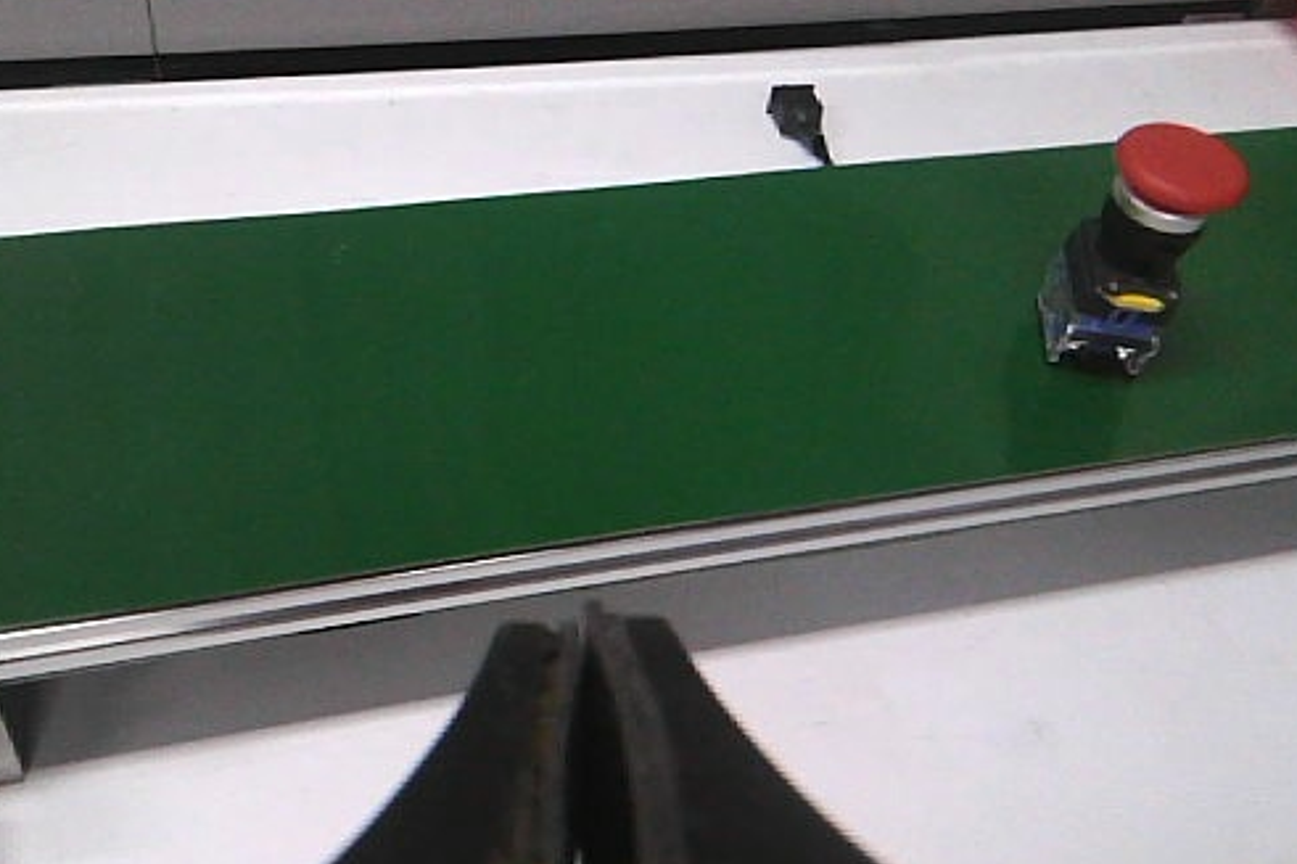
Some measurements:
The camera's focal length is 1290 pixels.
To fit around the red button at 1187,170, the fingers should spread 4 centimetres.
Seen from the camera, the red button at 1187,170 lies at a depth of 37 centimetres.
